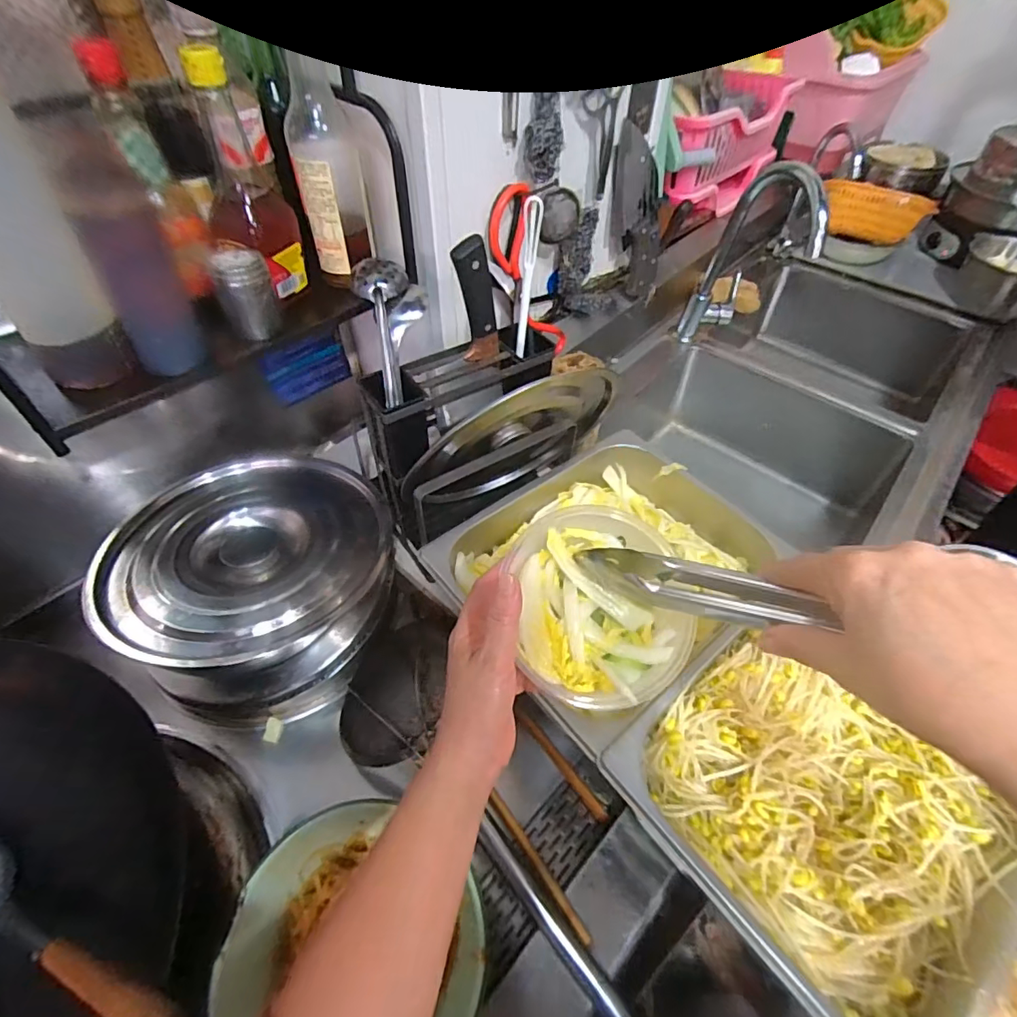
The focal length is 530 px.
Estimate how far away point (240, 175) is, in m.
0.459
